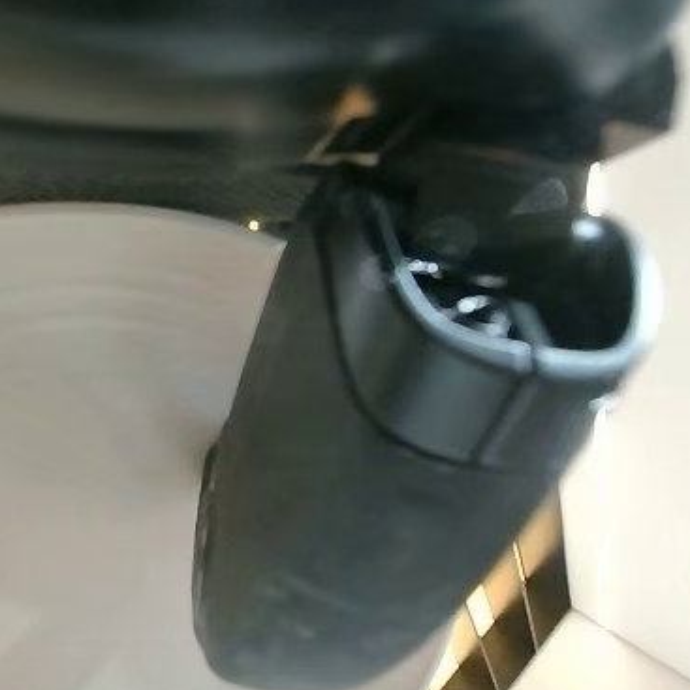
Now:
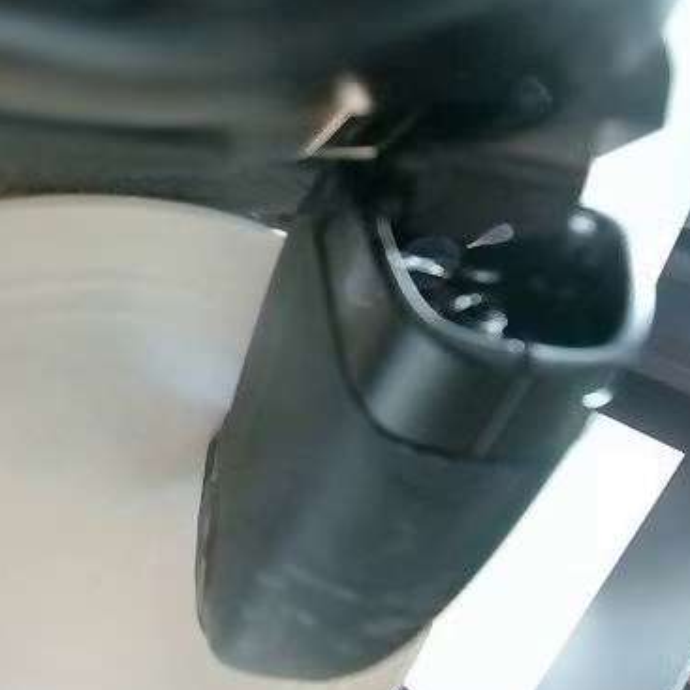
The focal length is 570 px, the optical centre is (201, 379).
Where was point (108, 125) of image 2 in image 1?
moved
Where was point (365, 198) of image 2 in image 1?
on the gripper
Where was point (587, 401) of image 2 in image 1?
on the gripper
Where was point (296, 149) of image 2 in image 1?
moved
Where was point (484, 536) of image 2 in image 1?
on the gripper
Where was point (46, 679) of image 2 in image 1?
out of view
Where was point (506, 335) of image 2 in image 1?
on the gripper
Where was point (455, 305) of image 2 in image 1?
on the gripper
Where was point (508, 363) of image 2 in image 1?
on the gripper
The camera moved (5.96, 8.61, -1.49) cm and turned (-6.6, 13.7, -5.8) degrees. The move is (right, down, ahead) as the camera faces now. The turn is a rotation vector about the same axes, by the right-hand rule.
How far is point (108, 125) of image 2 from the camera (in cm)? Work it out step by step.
In image 1: it moved, so can't triangulate
Estimated depth ≈ 6.4 cm
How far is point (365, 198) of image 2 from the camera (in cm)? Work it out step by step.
In image 1: it moves with the camera, so can't triangulate
Estimated depth ≈ 6.3 cm
